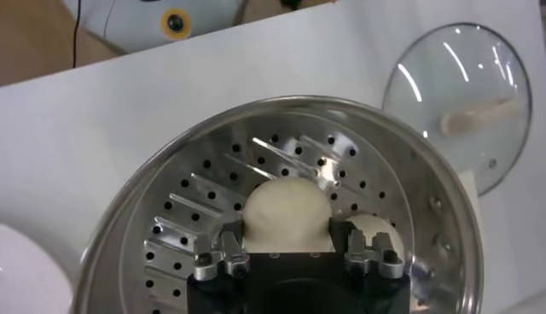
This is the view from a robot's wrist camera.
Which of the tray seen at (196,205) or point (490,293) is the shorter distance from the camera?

The tray seen at (196,205), by the look of it.

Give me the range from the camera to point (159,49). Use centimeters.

Maybe 35.8 centimeters.

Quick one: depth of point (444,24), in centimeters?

Close to 44.3 centimeters.

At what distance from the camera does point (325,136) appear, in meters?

Close to 0.259 meters.

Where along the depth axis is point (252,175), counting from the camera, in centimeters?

I'd say 24.8 centimeters.

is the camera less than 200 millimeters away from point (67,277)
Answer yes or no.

No.

